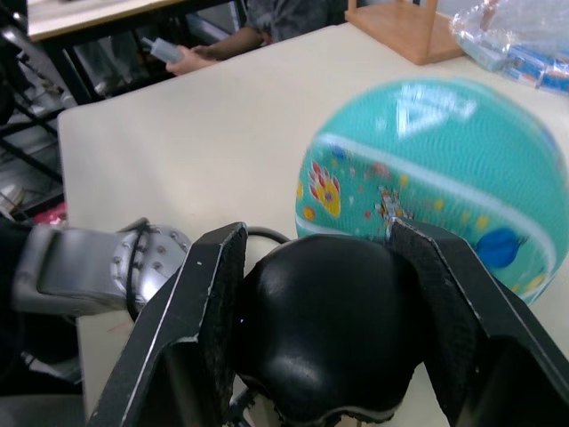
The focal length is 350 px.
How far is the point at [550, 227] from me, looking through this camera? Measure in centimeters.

About 18.1 centimeters

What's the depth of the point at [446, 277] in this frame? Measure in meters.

About 0.066 meters

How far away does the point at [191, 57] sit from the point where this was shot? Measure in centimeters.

About 108.5 centimeters

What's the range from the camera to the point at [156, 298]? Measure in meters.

About 0.065 meters

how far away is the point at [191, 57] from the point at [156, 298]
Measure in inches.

About 46.0 inches

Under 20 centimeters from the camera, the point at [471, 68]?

No

